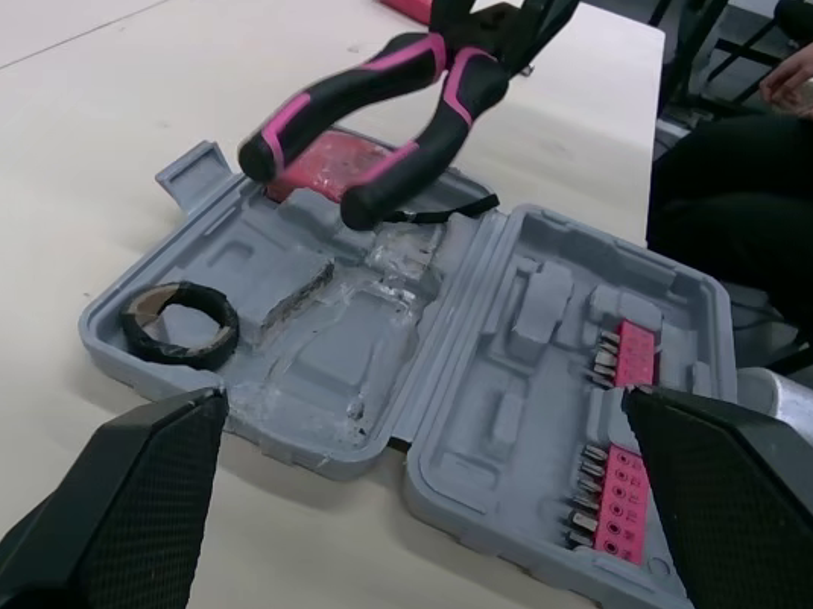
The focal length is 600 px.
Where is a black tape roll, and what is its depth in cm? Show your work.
Position in the image: (145, 309)
Endpoints: (120, 315), (239, 331)
Apparent span = √((239 − 120)² + (331 − 315)²) = 120 px
Real span ≈ 4.4 cm
Depth = focal length × real span / apparent span = 600 × 4.4 / 120 = 22.0 cm
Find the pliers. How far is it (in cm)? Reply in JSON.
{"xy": [482, 47], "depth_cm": 22.8}
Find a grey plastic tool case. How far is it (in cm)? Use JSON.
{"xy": [441, 339], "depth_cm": 24.9}
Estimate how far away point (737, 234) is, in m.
0.90
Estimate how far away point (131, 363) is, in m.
0.20
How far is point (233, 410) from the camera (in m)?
0.21
